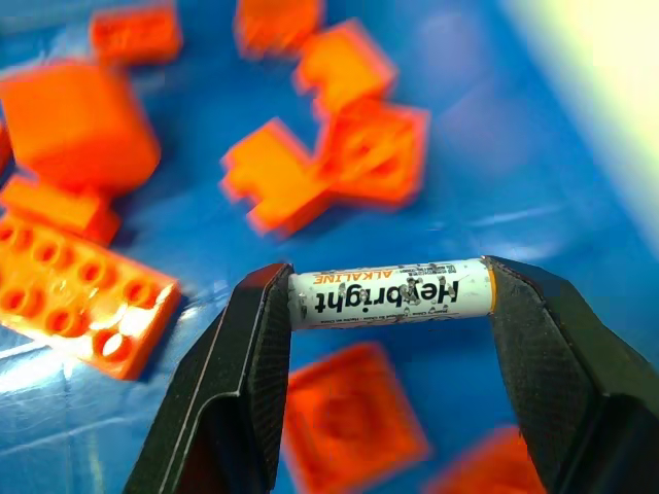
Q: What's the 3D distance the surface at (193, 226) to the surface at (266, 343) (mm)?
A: 77 mm
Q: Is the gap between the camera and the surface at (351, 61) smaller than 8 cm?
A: no
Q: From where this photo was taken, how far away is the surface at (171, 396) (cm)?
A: 6.2 cm
